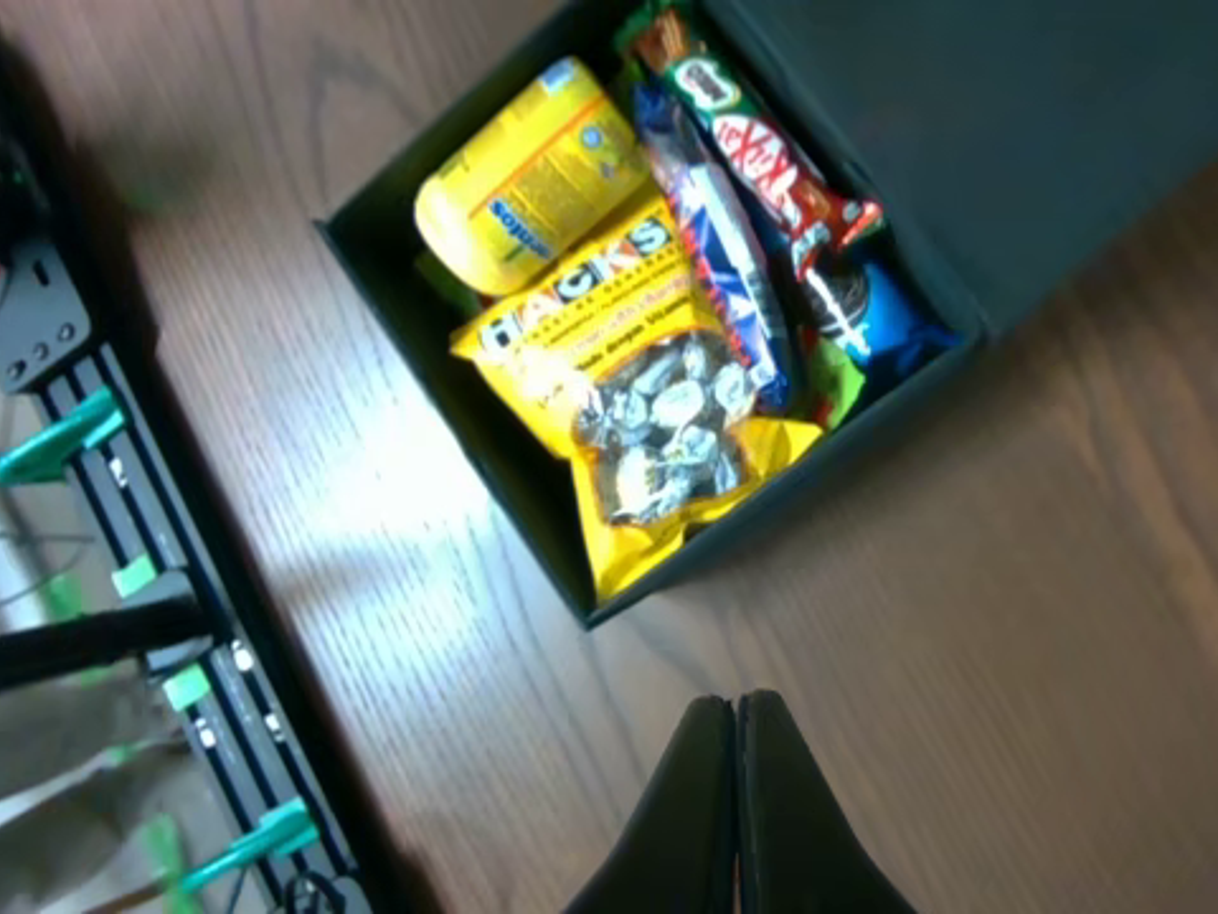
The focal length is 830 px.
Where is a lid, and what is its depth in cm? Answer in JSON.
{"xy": [1067, 102], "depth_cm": 26.5}
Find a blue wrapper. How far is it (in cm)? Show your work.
Location: (716, 229)
Opposite edges: (653, 86), (791, 403)
Size in the image = √((791 - 653)² + (403 - 86)²) = 346 px
Actual size ≈ 13.1 cm
Depth = focal length × actual size / size in the image = 830 × 13.1 / 346 = 31.4 cm
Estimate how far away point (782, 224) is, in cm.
30.1
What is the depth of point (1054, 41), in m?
0.265
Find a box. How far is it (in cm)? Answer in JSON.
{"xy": [1016, 115], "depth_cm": 26.8}
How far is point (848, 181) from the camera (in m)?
0.300
